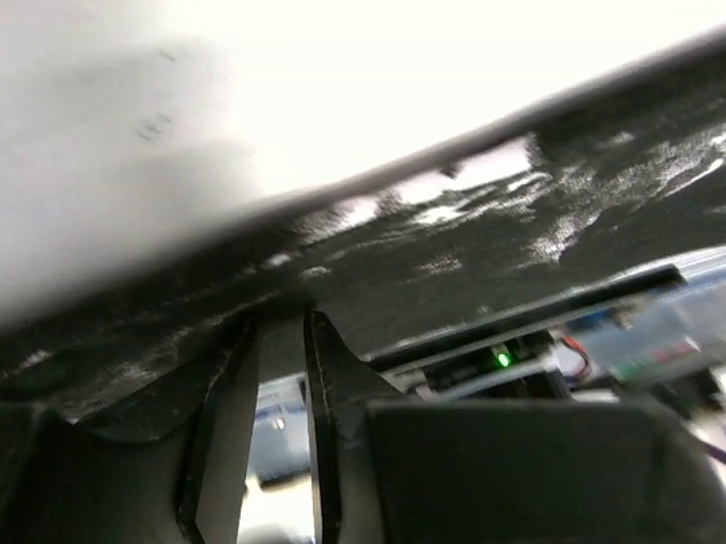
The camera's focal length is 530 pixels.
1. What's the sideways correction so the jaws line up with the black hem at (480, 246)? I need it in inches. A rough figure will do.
2 in right
